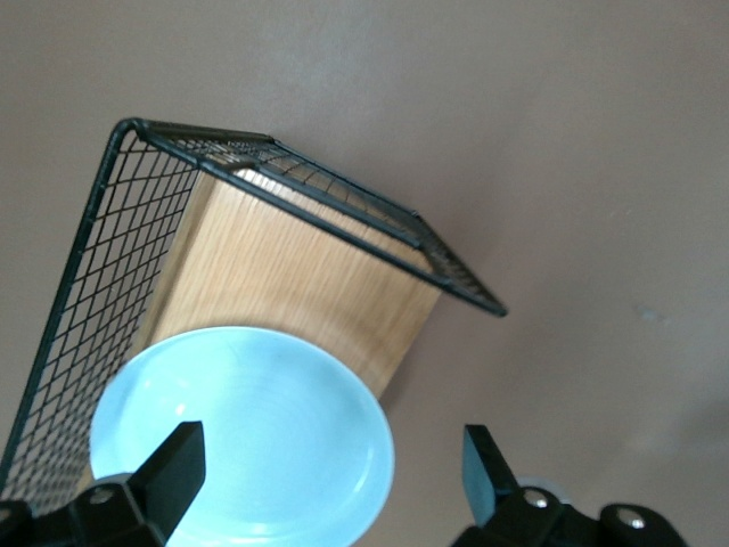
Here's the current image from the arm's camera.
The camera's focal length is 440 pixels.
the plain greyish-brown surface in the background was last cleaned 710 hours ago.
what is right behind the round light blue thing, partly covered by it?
a light wooden board
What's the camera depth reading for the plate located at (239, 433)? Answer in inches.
About 11.0 inches
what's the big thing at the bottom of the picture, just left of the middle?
it's a plate.
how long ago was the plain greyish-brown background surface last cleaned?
it was last cleaned 710 hours ago.
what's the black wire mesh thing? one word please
basket
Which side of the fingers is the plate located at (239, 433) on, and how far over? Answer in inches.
2.7 inches left
